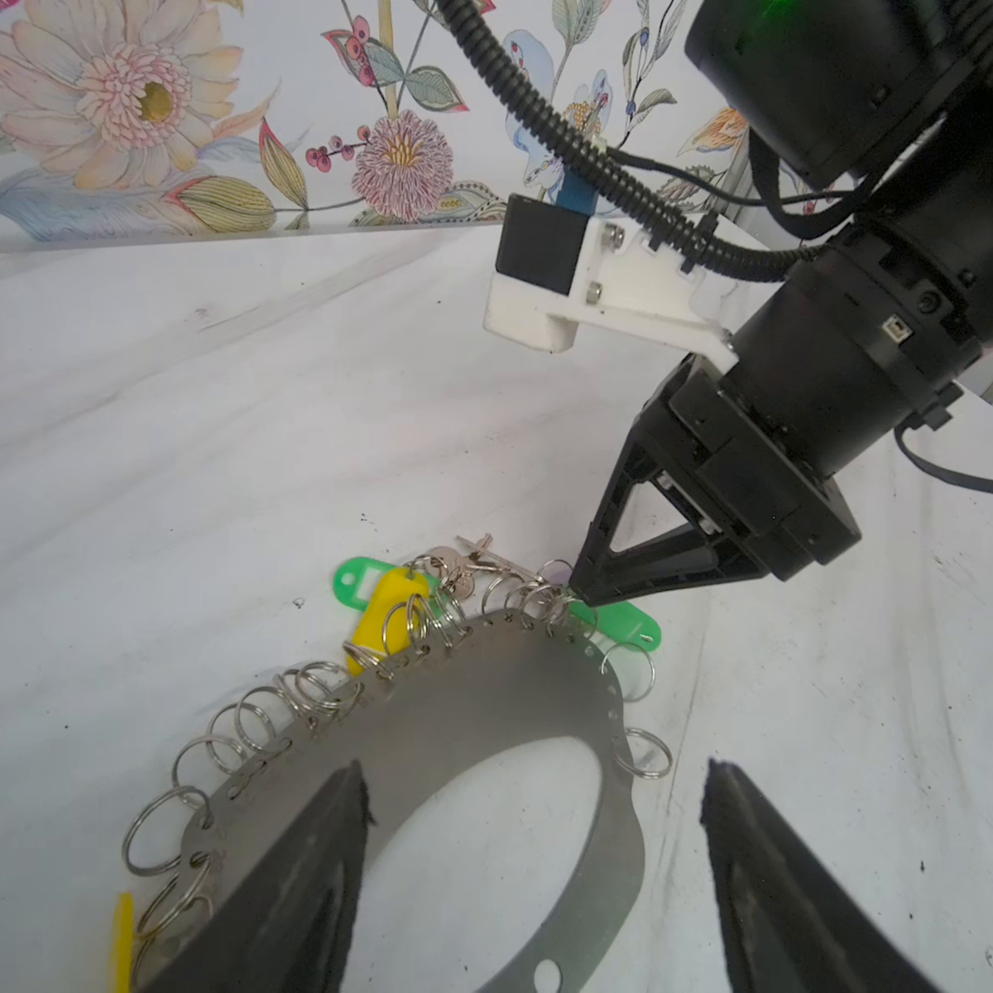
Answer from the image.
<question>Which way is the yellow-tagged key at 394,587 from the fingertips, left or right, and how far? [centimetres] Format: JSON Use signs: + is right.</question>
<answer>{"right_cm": -6.0}</answer>
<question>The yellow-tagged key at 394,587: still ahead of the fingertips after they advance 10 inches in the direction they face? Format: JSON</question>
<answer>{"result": false}</answer>
